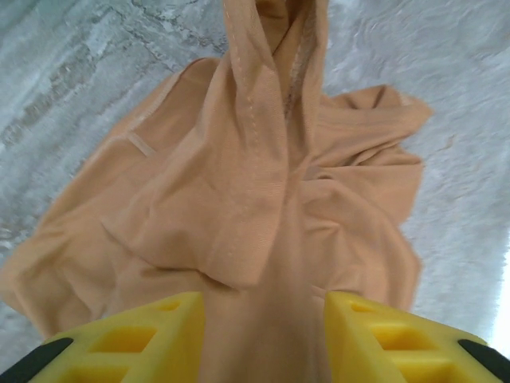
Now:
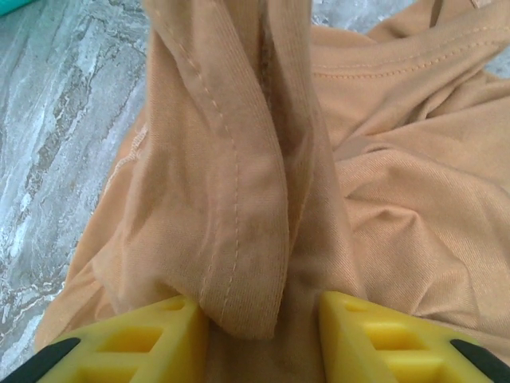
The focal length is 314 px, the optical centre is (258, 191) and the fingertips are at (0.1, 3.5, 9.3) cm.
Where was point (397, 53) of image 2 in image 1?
[349, 118]
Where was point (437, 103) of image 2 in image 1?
[366, 157]
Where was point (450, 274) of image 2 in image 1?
[354, 267]
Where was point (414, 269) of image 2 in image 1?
[333, 261]
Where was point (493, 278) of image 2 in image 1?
[376, 274]
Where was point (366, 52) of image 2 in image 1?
[330, 111]
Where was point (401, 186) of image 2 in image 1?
[336, 206]
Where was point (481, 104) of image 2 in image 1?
[391, 165]
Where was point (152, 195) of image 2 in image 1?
[189, 174]
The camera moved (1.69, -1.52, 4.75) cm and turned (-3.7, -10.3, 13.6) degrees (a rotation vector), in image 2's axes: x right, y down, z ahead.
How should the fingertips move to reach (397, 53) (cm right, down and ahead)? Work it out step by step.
Match in image 1: (349, 118)
Lens distortion: small
Corrected for the turn = (349, 118) rotated by (3.7, 10.3, -13.6) degrees = (392, 62)
Parallax in y = 62 − 53 = 9 px, too small to triangulate
Depth ≈ 14.2 cm
Right of the camera = (x − centre x) × depth ÷ focal length = (397 − 258) × 14.2 ÷ 314 = 6.3 cm
Down from the camera = (y − centre y) × depth ÷ focal length = (53 − 191) × 14.2 ÷ 314 = -6.2 cm
Offset = (right, down, depth) − fingertips = (6.3, -6.2, 14.2) − (0.1, 3.5, 9.3) = (6.2, -9.7, 4.9) cm
Would the fingertips close on that exact spot? no
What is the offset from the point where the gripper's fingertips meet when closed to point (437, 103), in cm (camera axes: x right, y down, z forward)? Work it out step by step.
Match in image 1: (366, 157)
Lens distortion: small, but the parallax is too slight for a reliable depth
Depth ≈ 12.7 cm
Right of the camera = (x − centre x) × depth ÷ focal length = (437 − 258) × 12.7 ÷ 314 = 7.2 cm
Down from the camera = (y − centre y) × depth ÷ focal length = (103 − 191) × 12.7 ÷ 314 = -3.6 cm
Offset = (right, down, depth) − fingertips = (7.2, -3.6, 12.7) − (0.1, 3.5, 9.3) = (7.1, -7.1, 3.4) cm
Would the fingertips close on that exact spot? no
